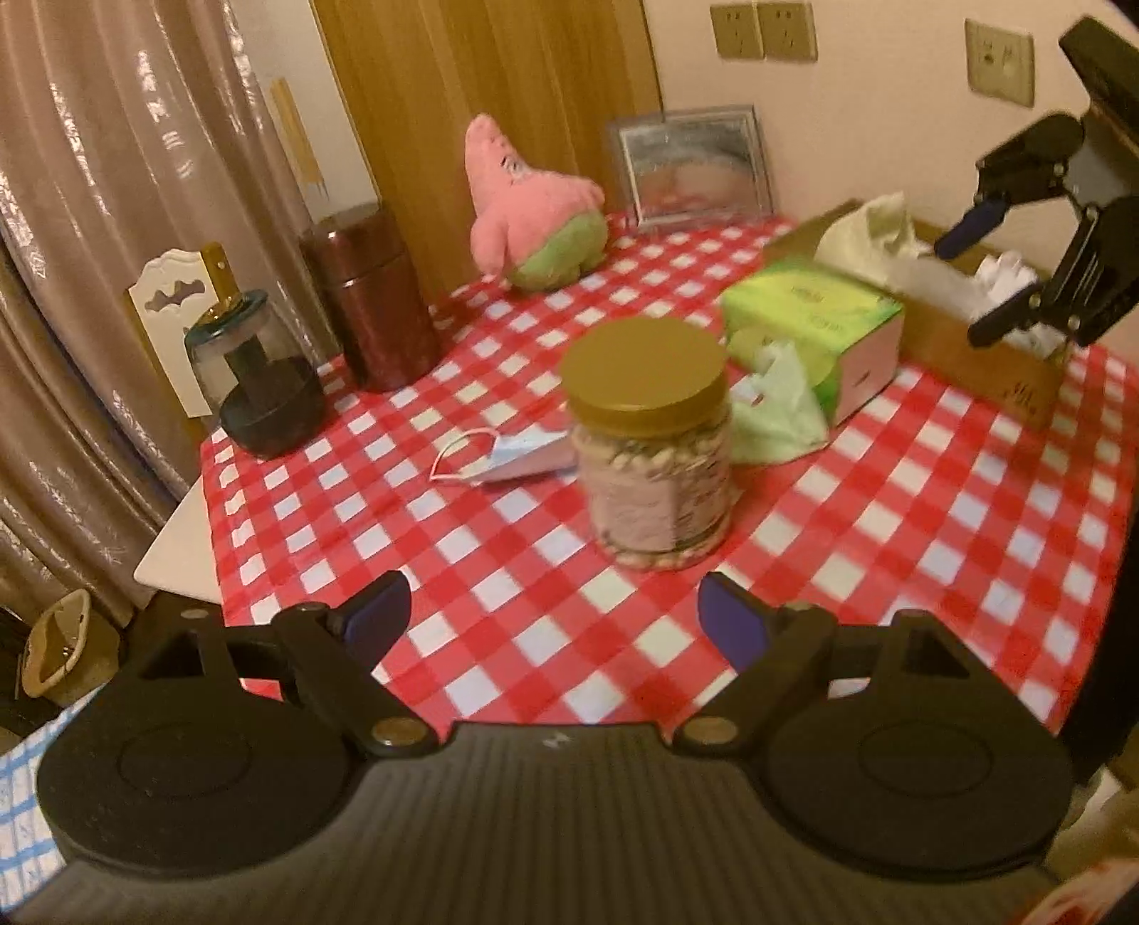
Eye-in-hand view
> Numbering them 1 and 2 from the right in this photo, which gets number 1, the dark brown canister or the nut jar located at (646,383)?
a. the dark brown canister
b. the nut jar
b
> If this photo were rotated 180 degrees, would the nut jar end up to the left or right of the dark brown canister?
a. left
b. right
a
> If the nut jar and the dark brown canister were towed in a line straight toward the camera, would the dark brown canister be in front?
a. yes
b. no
b
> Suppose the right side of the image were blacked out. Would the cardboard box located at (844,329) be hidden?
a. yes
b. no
a
